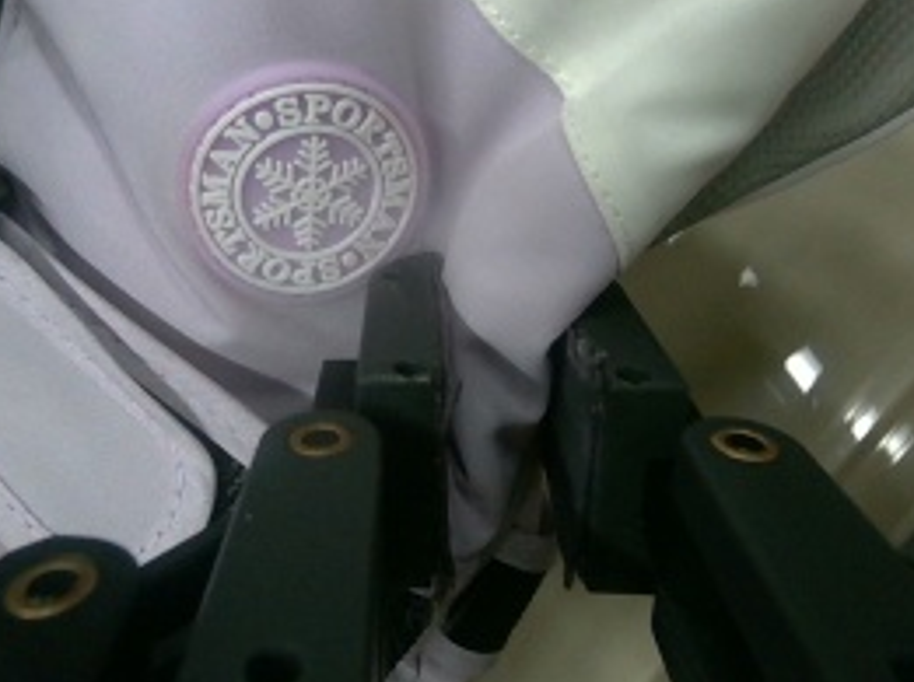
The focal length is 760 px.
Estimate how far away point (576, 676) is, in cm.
15.8
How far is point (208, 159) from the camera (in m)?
0.084
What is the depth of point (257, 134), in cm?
8.3
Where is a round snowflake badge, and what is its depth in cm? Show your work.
Position in the image: (302, 190)
Edges: (223, 264), (384, 104)
Size in the image = sqrt((384 - 223)**2 + (264 - 104)**2) = 227 px
Real size ~ 2.6 cm
Depth = focal length * real size / size in the image = 760 * 2.6 / 227 = 8.7 cm
